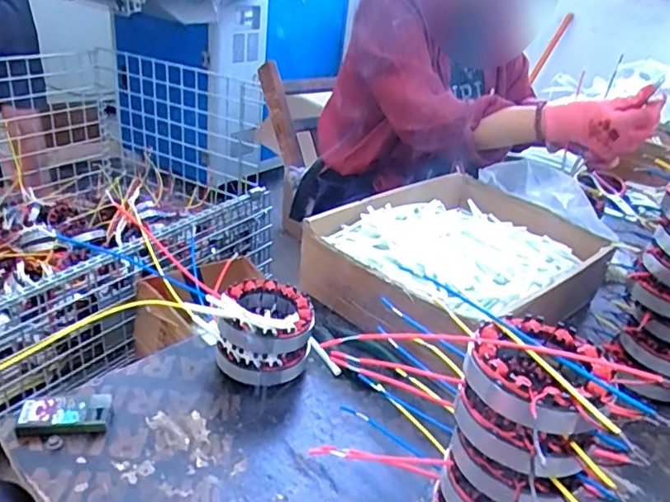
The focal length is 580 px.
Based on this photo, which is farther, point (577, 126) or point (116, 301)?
point (116, 301)

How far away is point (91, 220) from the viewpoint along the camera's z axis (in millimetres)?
1454

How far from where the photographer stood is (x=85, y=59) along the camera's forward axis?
1.586 meters

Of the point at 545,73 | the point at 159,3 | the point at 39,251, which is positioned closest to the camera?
the point at 39,251

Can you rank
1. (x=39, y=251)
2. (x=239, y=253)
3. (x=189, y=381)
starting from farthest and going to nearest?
1. (x=239, y=253)
2. (x=39, y=251)
3. (x=189, y=381)

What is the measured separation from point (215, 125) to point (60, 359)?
2.618ft

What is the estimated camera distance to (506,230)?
0.766 m

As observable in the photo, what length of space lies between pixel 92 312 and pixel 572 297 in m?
0.890

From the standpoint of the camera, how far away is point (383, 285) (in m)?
0.568

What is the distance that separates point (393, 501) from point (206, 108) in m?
1.337

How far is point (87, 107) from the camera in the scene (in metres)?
1.697

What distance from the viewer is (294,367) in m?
0.530

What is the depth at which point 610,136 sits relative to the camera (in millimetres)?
770

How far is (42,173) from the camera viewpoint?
169.8cm

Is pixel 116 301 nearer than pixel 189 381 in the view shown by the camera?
No

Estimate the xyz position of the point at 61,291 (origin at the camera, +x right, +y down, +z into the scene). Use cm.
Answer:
(-50.1, 7.5, 105.8)

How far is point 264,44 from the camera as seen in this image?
203.3 cm

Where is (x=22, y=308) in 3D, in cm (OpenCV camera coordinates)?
(-54.6, 10.0, 100.9)

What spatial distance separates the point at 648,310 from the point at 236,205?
970 mm

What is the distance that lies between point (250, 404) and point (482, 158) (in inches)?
22.28

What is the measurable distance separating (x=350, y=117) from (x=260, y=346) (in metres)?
0.688

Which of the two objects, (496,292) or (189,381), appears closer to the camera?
(189,381)

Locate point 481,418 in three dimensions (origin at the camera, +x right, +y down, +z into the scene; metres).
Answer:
(0.089, 0.102, 0.351)
